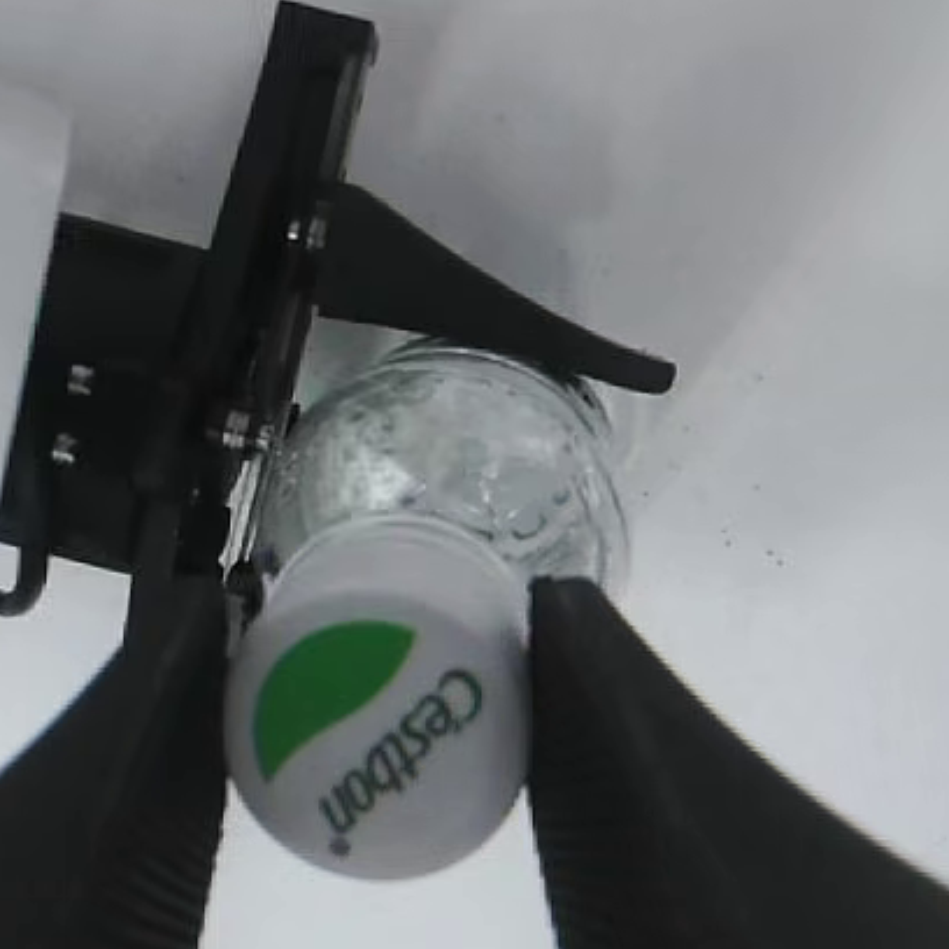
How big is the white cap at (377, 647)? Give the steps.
True span ≈ 3.5 cm
Opposite edges: (377, 517), (377, 878)
Apparent span = 878 - 517 = 361 px
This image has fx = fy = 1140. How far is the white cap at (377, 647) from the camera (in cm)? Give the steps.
Depth = focal length · true span / apparent span = 1140 · 3.5 / 361 = 11.1 cm
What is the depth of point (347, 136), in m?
0.220
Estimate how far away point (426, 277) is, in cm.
20.6
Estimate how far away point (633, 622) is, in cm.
28.4
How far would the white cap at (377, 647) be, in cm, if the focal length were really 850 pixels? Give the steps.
Depth = focal length · true span / apparent span = 850 · 3.5 / 361 = 8.2 cm
